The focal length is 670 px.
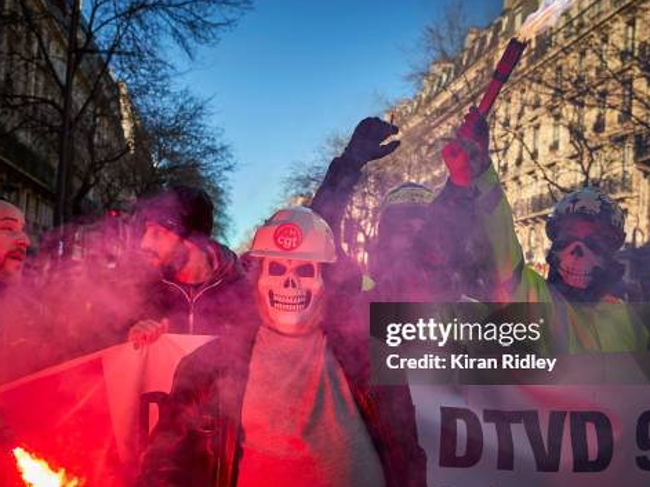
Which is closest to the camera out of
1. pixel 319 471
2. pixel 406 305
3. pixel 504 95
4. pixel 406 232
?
pixel 319 471

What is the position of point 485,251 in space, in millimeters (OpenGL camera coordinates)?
(621, -33, -2624)

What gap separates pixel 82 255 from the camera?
231 inches

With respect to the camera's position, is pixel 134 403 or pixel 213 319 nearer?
pixel 134 403

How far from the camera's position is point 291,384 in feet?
6.57

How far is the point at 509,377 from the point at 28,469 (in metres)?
1.67

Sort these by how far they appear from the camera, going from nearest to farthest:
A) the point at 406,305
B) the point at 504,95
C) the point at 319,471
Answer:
1. the point at 319,471
2. the point at 406,305
3. the point at 504,95

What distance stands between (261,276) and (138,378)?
22.5 inches

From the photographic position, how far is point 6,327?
2.43 m

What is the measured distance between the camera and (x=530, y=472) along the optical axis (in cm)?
244

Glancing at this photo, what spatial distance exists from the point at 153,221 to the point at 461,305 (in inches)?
58.3

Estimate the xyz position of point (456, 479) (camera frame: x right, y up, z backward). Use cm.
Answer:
(47, -85, -242)

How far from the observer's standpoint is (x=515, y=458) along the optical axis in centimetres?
244

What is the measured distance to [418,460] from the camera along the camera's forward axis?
82.1 inches

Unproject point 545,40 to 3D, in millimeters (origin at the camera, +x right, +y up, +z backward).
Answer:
(4924, 4531, -15201)

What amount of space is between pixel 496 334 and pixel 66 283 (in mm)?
2213

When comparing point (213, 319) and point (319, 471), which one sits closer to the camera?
point (319, 471)

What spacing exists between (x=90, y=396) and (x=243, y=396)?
0.54 meters

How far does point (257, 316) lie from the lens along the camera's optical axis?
6.98 ft

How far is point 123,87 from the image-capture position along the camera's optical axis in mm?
11935

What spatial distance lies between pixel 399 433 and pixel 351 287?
66 cm

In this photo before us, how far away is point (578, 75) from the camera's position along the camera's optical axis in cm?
1382

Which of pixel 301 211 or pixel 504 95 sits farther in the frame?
pixel 504 95
